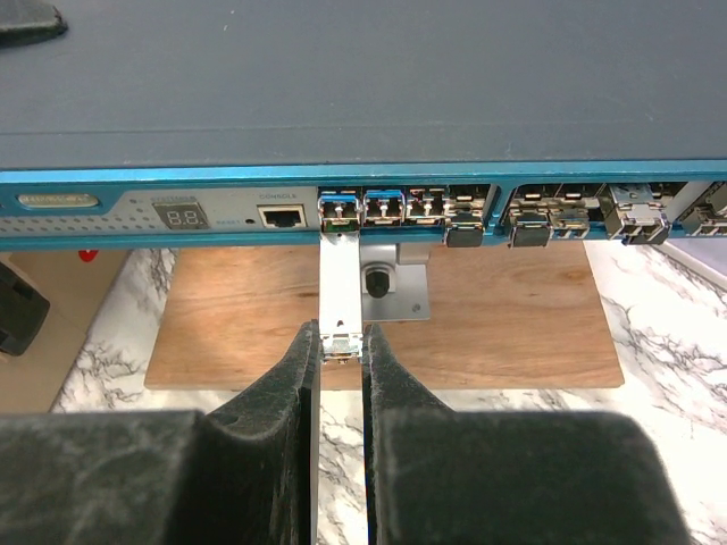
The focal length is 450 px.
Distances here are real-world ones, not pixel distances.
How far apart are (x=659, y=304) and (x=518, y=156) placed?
0.405 meters

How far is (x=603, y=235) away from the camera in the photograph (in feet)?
0.528

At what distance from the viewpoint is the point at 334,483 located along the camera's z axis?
1.229ft

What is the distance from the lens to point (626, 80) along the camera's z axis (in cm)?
15.5

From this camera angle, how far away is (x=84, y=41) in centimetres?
16.7

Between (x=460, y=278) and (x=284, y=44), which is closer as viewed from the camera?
(x=284, y=44)

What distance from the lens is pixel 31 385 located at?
1.240 ft

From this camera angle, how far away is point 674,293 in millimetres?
456

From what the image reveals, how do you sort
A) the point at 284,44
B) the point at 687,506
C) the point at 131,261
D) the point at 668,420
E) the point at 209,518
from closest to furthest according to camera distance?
the point at 209,518, the point at 284,44, the point at 687,506, the point at 668,420, the point at 131,261

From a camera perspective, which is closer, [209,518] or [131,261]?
[209,518]

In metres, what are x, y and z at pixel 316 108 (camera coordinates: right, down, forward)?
(-0.017, -0.056, 0.148)

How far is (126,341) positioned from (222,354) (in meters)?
0.110

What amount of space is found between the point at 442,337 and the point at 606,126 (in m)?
0.301

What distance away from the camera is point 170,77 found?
0.156m

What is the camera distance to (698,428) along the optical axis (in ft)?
1.265

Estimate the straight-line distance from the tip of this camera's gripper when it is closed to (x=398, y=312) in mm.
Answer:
292

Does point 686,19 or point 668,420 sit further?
point 668,420

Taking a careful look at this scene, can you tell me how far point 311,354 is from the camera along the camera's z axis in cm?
11.4

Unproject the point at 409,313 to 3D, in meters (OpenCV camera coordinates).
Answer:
(0.042, 0.037, 0.437)

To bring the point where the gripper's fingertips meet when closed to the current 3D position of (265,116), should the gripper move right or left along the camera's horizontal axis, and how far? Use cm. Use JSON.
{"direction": "left", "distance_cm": 2.8}

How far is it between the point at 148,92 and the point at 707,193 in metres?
0.196

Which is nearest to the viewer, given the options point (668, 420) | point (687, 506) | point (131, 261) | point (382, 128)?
point (382, 128)

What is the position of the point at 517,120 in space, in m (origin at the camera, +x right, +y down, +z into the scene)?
(0.049, -0.051, 0.146)

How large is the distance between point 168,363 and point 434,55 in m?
0.376

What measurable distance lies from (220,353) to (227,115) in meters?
0.322

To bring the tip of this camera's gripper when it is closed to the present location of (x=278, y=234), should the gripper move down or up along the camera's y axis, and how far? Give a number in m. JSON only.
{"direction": "up", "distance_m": 0.035}

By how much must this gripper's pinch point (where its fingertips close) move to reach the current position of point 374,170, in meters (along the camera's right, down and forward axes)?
(0.008, -0.052, -0.013)
